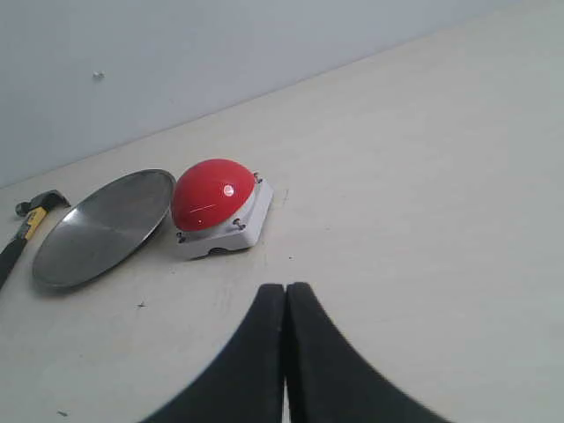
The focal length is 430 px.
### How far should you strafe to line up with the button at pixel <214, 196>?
6.0 centimeters left.

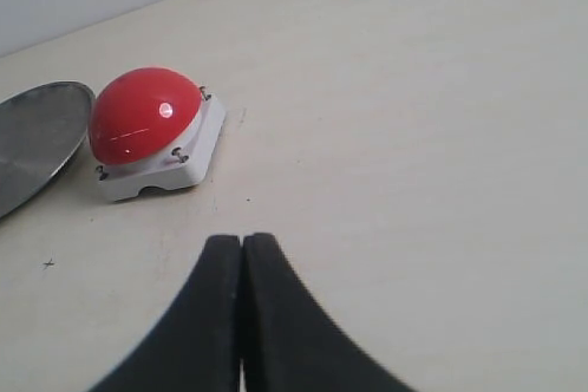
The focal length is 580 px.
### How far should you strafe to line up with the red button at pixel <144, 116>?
6.2 centimeters left.

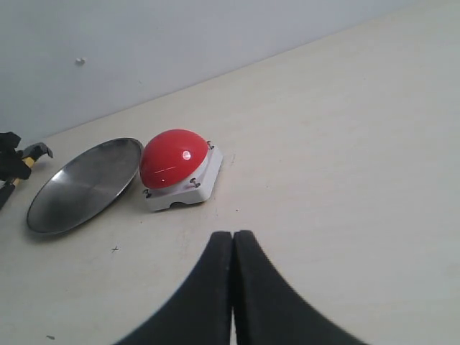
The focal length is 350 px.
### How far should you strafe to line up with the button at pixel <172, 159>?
6.3 centimeters left.

